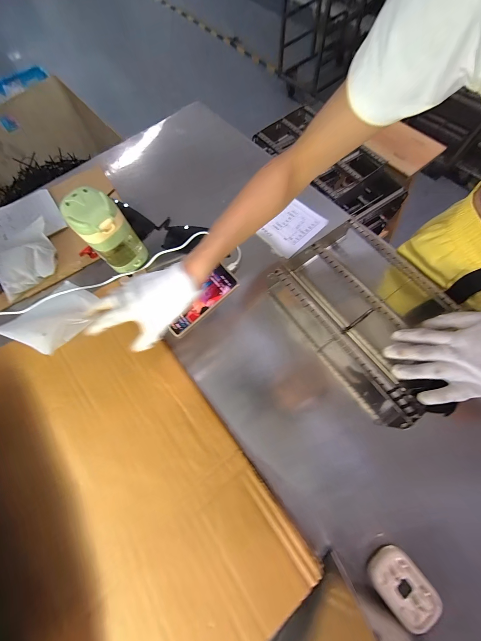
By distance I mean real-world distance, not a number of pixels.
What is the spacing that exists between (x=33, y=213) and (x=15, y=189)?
1.122m

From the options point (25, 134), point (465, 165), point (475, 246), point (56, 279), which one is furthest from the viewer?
point (465, 165)

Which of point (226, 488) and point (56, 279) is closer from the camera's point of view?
point (226, 488)

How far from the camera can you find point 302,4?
176.8 centimetres

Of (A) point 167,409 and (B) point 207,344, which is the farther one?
(B) point 207,344

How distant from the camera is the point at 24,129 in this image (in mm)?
1204

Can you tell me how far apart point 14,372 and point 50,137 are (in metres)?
1.515

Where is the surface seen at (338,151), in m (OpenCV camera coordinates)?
(0.120, -0.209, 0.294)

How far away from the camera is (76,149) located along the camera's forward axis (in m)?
1.388

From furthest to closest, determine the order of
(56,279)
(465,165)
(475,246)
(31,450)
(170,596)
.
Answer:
(465,165) → (56,279) → (31,450) → (475,246) → (170,596)

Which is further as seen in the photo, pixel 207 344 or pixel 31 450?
pixel 207 344

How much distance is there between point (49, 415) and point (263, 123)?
9.323 feet

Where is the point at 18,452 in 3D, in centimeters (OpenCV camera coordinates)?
(-35.8, 21.3, 38.5)

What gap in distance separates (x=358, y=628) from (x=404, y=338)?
0.320 meters

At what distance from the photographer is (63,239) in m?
0.539

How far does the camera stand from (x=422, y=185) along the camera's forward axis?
5.041 ft

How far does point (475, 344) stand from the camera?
27.6 cm

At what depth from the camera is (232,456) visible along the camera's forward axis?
0.374 meters

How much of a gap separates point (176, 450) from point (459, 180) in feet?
7.328

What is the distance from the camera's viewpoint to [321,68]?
66.09 inches

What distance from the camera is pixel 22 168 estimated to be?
128.3 cm

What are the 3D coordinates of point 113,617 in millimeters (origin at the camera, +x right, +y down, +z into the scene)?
(-160, 374, 300)

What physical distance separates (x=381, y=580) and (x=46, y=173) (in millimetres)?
2026
